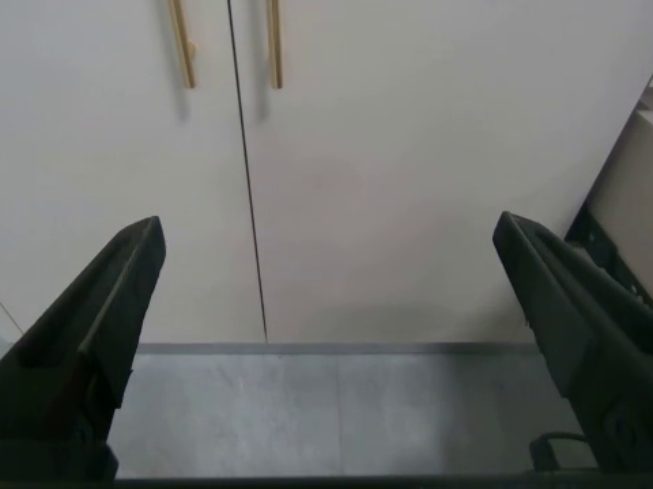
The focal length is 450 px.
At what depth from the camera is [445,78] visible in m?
0.438

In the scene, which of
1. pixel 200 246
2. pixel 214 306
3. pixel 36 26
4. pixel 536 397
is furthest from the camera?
pixel 536 397

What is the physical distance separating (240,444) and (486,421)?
0.420 meters

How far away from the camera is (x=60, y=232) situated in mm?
537

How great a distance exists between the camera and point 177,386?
2.588 feet

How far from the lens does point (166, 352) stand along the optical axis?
32.74 inches

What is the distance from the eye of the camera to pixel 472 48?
16.53 inches

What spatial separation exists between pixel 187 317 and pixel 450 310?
1.342 ft

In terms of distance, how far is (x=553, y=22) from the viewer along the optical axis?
41.0 centimetres

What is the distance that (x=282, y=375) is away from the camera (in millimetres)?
821

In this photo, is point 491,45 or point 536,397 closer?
point 491,45

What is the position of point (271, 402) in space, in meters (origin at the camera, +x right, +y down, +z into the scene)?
(-0.099, 0.281, 0.781)

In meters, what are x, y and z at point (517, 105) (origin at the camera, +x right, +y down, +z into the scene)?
(0.194, -0.143, 0.466)

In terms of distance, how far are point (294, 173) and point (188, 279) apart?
0.761 feet

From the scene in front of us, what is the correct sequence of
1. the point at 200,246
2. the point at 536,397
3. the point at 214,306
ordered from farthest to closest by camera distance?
1. the point at 536,397
2. the point at 214,306
3. the point at 200,246

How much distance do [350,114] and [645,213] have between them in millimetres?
338

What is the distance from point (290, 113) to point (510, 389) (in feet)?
2.137

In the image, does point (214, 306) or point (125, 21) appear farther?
point (214, 306)

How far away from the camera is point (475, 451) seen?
73.4 cm

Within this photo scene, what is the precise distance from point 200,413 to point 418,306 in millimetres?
416

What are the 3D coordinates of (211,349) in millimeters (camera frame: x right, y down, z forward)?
(-222, 202, 837)

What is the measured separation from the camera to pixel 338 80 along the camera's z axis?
0.431 meters

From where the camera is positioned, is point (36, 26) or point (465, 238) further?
point (465, 238)
